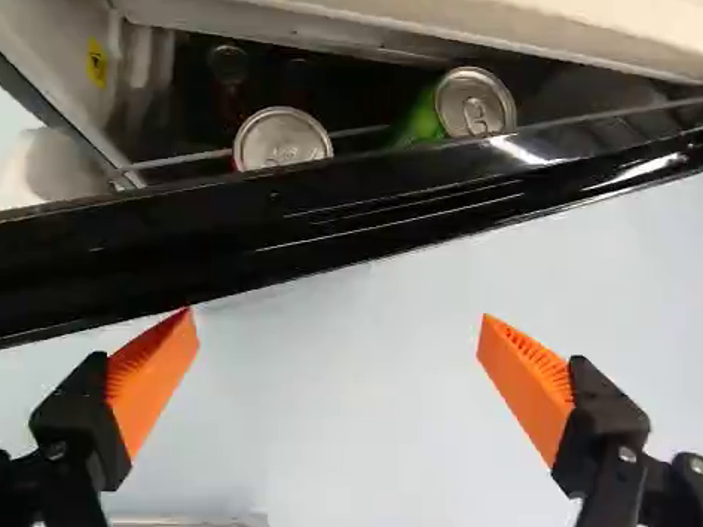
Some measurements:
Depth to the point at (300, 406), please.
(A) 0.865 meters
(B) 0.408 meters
A
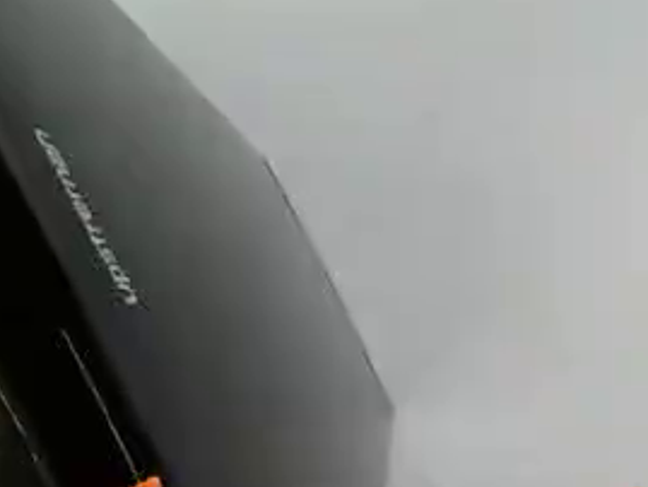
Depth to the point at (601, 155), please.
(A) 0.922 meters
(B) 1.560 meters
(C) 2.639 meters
A
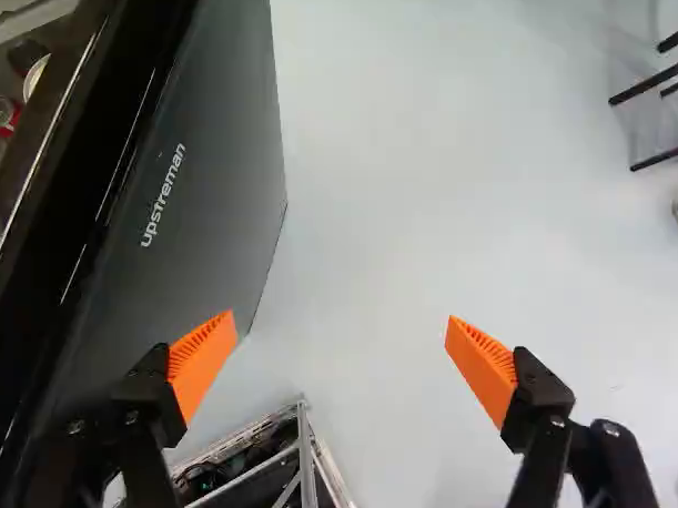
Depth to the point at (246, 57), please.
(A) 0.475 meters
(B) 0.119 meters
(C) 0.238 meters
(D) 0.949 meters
C
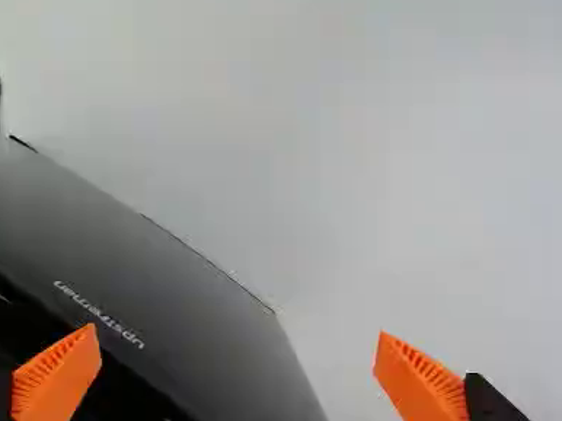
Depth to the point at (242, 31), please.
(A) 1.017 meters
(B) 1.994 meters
A
